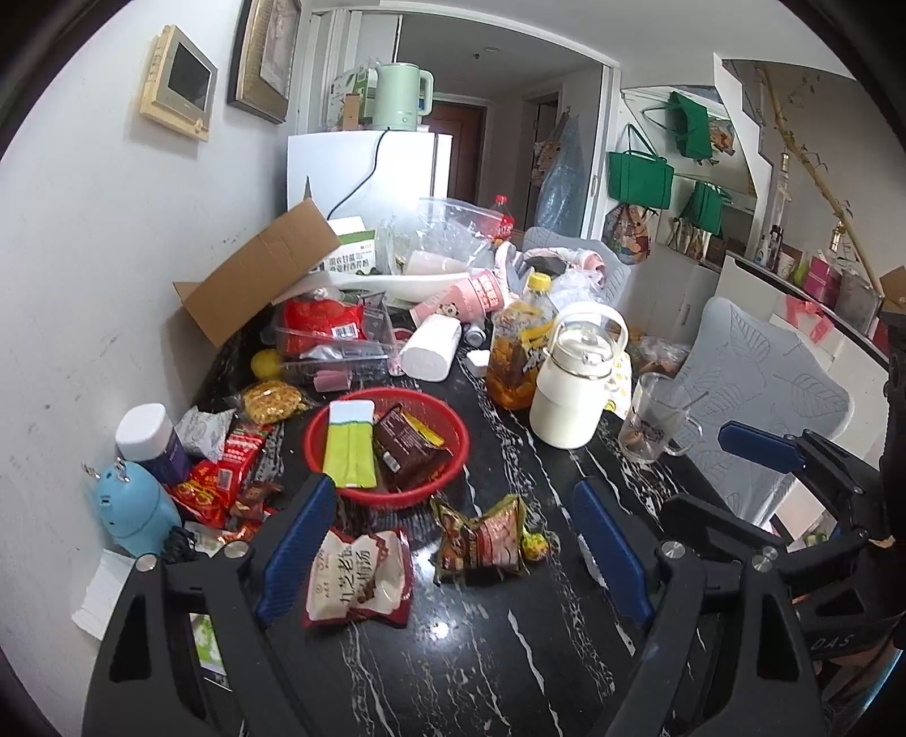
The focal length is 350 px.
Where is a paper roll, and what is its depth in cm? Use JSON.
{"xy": [426, 359], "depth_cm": 54.9}
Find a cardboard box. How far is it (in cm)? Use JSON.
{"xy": [294, 244], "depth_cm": 41.2}
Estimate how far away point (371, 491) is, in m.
0.315
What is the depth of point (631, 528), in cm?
7.9
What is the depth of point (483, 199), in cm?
348.9
